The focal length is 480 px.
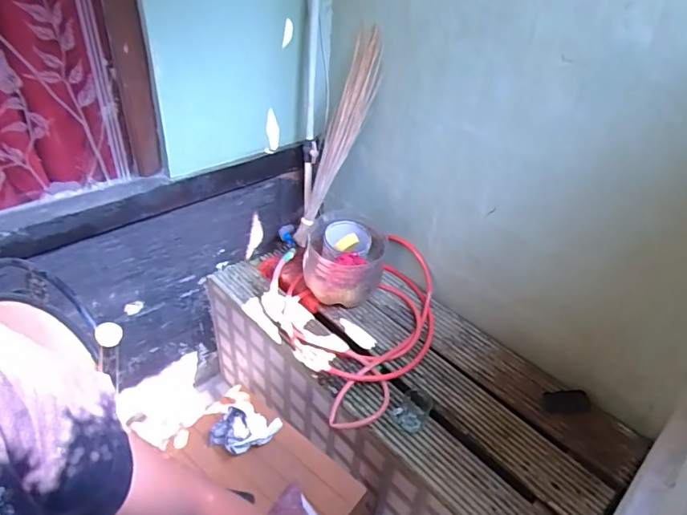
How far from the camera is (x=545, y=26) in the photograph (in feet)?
3.141

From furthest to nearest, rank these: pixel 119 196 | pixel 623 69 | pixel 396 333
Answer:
pixel 396 333 > pixel 119 196 > pixel 623 69

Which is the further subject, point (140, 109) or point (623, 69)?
point (140, 109)

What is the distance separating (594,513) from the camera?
1041 millimetres

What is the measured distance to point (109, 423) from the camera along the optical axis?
366 millimetres

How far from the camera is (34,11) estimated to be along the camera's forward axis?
88.6 cm

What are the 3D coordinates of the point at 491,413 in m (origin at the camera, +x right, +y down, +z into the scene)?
(0.384, 0.405, 1.239)

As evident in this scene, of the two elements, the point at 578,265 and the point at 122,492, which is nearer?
the point at 122,492

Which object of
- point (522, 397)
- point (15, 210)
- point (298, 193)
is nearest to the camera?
point (15, 210)

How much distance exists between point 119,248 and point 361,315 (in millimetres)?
702

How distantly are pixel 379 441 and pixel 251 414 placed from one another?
32.0cm

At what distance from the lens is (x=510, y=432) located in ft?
3.940

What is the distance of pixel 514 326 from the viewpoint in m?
1.315

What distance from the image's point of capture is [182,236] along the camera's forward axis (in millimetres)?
1358

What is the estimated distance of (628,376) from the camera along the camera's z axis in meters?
1.125

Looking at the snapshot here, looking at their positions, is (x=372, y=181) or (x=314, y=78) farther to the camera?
(x=372, y=181)

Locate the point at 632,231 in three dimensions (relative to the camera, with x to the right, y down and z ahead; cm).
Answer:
(60.8, -5.5, 100.5)

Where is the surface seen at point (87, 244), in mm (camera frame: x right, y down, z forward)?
(-623, -32, 1161)

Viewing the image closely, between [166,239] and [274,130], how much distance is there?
43.5 cm

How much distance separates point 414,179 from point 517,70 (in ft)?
1.431

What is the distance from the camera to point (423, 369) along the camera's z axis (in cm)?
132.0

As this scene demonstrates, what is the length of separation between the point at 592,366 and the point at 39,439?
1.214 m

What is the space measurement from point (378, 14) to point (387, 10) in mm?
25
